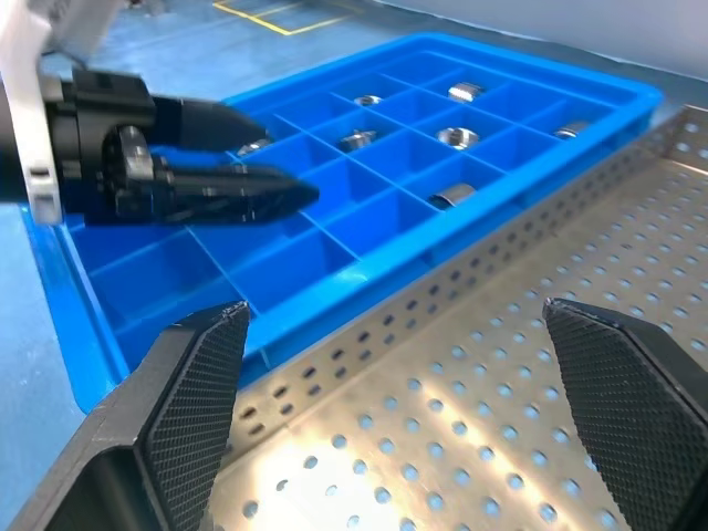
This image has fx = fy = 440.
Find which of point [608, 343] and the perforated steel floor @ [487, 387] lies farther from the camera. perforated steel floor @ [487, 387]
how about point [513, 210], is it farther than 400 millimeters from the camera Nope.
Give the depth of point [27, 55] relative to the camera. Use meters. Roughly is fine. 0.15
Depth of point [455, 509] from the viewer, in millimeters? 180
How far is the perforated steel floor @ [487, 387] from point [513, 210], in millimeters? 103
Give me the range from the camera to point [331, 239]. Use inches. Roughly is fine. 10
